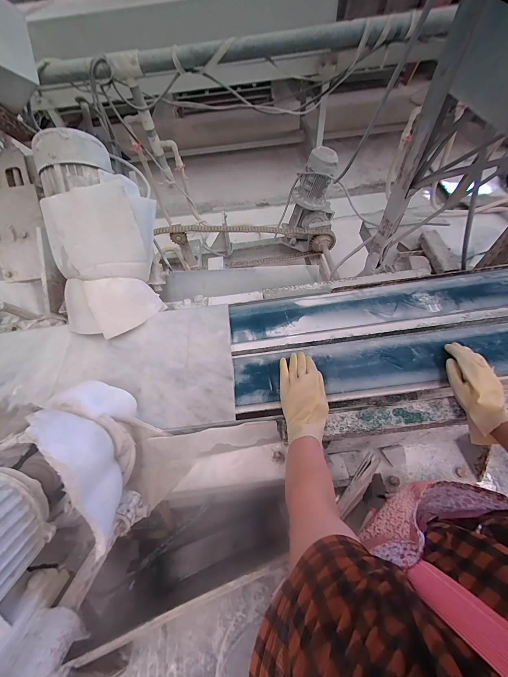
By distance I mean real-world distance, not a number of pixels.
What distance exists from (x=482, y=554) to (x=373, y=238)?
682 millimetres

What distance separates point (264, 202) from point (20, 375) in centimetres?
205.0

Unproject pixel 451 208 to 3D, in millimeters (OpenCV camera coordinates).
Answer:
(1548, -1021, 2130)

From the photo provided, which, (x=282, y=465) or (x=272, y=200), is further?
(x=272, y=200)

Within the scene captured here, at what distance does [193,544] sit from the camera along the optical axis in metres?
1.08

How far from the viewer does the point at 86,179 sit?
0.59m

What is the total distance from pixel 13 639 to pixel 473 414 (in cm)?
68.8

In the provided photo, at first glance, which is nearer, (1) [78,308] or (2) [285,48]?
(1) [78,308]

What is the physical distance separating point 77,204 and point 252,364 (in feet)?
1.59

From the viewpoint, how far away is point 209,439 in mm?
535

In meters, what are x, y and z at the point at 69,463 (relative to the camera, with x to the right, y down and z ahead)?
(-0.236, 0.161, 0.347)

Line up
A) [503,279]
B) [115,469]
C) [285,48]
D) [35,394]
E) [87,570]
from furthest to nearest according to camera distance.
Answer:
[285,48], [503,279], [35,394], [115,469], [87,570]

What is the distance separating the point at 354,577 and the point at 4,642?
356mm

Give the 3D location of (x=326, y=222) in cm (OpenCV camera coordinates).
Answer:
(41.6, -67.0, 156.2)

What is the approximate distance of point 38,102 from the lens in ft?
5.90

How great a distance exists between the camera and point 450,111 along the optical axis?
443 mm

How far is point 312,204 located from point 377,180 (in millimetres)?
1273

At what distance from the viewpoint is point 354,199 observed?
2.23 meters

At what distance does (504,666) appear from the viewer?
121 millimetres

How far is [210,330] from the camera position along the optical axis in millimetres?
648

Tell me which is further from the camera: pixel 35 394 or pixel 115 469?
pixel 35 394

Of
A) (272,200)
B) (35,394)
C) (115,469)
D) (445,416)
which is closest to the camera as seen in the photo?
(115,469)

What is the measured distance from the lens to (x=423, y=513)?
0.30 metres
